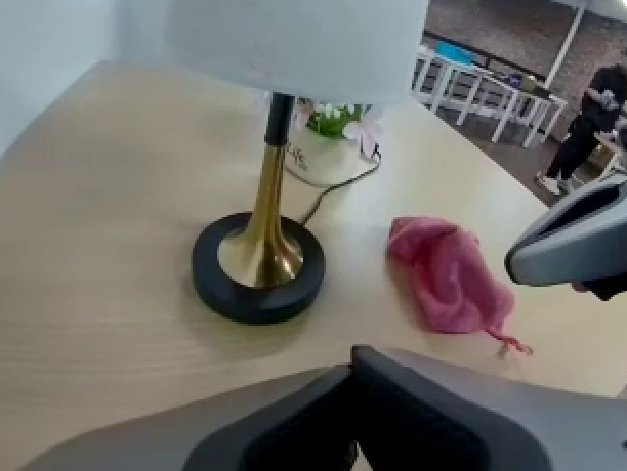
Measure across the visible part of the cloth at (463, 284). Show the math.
True size ≈ 8.6 cm
Edges: (418, 310), (490, 270)
Size in pixels = √((490 − 418)² + (310 − 270)²) = 82 px
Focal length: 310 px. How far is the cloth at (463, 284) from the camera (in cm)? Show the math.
Depth = focal length × true size ÷ size in pixels = 310 × 8.6 ÷ 82 = 32.5 cm
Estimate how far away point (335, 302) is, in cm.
29.6
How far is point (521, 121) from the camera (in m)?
4.392
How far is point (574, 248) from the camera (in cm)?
14.1
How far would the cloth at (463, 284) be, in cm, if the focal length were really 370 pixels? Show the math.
Depth = focal length × true size ÷ size in pixels = 370 × 8.6 ÷ 82 = 38.8 cm
